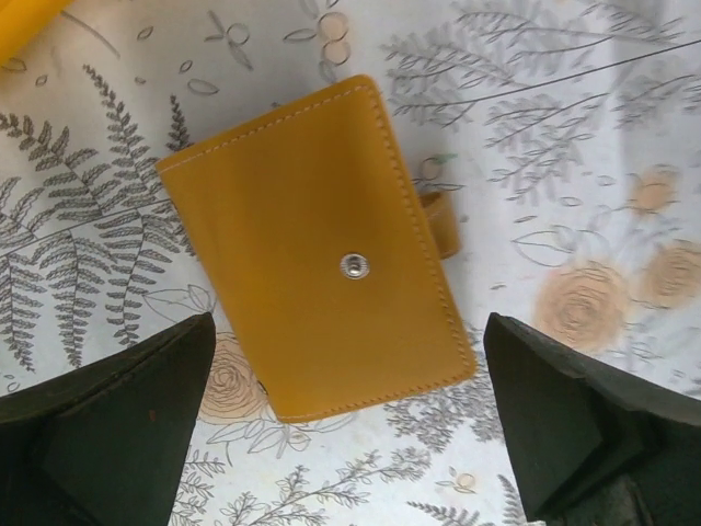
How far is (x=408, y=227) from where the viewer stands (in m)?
0.140

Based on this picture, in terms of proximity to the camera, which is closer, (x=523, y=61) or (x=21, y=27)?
(x=21, y=27)

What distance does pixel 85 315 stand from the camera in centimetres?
17.6

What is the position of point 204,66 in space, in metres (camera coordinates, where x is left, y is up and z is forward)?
(0.049, 0.065, 0.158)

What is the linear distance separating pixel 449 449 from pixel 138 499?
14.3 centimetres

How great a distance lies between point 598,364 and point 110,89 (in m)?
0.165

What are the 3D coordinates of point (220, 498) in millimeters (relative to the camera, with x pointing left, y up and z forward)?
(56, -101, 202)

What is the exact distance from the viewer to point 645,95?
0.172 meters

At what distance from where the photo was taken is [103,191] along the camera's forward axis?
0.165 m

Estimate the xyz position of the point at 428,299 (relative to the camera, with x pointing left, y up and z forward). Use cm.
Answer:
(-2.5, -1.2, 14.8)

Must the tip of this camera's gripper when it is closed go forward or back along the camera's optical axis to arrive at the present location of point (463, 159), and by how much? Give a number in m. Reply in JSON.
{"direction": "forward", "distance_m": 0.024}

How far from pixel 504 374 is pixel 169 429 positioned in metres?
0.089

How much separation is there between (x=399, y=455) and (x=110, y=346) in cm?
12.7

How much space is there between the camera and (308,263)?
0.485 feet

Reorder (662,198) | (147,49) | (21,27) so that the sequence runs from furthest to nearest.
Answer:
(662,198)
(147,49)
(21,27)

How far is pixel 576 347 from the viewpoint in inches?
7.76

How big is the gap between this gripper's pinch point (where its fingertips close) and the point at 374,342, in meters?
0.011

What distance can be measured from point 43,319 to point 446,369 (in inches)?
5.82

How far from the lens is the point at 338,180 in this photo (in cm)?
13.7

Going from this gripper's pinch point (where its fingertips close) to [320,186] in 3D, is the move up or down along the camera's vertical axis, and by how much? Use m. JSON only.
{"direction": "up", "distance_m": 0.043}

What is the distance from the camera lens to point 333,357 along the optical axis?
160 mm

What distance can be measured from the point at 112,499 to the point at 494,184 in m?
0.152

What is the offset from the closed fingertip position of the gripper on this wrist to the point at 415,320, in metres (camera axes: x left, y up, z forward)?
(-0.020, 0.002, 0.002)

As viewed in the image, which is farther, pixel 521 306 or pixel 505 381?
pixel 521 306

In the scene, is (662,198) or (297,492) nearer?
(662,198)

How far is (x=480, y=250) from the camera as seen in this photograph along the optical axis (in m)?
0.182

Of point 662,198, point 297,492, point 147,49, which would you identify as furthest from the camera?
point 297,492
